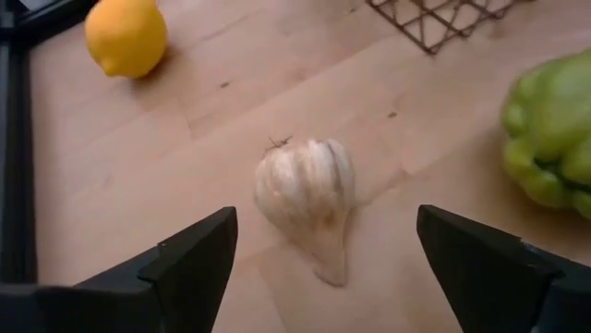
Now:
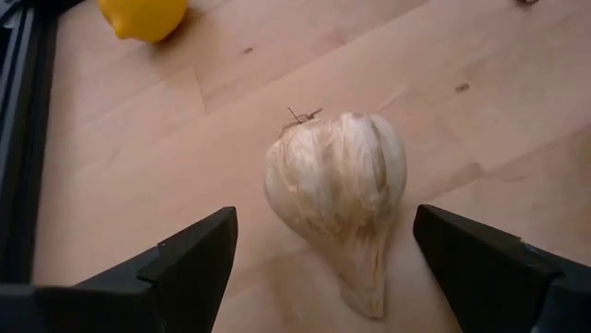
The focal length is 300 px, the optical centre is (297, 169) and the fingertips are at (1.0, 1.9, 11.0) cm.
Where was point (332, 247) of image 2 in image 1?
[306, 233]
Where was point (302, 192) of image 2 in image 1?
[283, 196]
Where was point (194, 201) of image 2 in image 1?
[190, 211]
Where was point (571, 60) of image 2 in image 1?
[462, 94]
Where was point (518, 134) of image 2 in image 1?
[430, 147]
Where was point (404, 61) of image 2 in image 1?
[350, 95]
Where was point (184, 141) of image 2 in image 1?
[174, 163]
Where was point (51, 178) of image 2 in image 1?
[44, 203]
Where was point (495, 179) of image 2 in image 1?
[417, 180]
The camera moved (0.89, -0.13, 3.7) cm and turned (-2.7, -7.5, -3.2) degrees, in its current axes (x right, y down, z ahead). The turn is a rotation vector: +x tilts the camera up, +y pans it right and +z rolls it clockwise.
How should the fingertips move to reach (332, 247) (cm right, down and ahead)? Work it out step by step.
In image 1: (306, 233)
Lens distortion: small
With the camera's turn undone = (306, 233) rotated by (2.7, 7.5, 3.2) degrees = (342, 221)
Disparity in y = 221 - 247 = -26 px
Pixels from centre = 221 - 169 = 52 px
Depth = (focal length · move down - pixels from centre · move ahead) / disparity = (300 · (-0.13) - 52 · 3.7) / (-26) = (-39 - 192.4) / (-26) = -231.4 / (-26) = 8.9 cm
Right of the camera = (x - centre x) · depth / focal length = (332 - 297) · 8.9 / 300 = 1.0 cm
Down from the camera = (y - centre y) · depth / focal length = (247 - 169) · 8.9 / 300 = 2.3 cm
From the fingertips = (right, down, depth) - fingertips = (1.0, 2.3, 8.9) - (1.0, 1.9, 11.0) = (0.0, 0.4, -2.1) cm
Between the fingers? yes
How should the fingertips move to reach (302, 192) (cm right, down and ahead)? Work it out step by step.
In image 1: (283, 196)
Lens distortion: small
With the camera's turn undone = (283, 196) rotated by (2.7, 7.5, 3.2) degrees = (321, 182)
Disparity in x = 321 - 302 = 19 px
Pixels from centre = 321 - 297 = 24 px
Depth = (focal length · move right - pixels from centre · move ahead) / disparity = (300 · 0.89 - 24 · 3.7) / 19 = (267 - 88.8) / 19 = 178.2 / 19 = 9.4 cm
Right of the camera = (x - centre x) · depth / focal length = (302 - 297) · 9.4 / 300 = 0.2 cm
Down from the camera = (y - centre y) · depth / focal length = (192 - 169) · 9.4 / 300 = 0.7 cm
From the fingertips = (right, down, depth) - fingertips = (0.2, 0.7, 9.4) - (1.0, 1.9, 11.0) = (-0.8, -1.2, -1.6) cm
Between the fingers? maybe
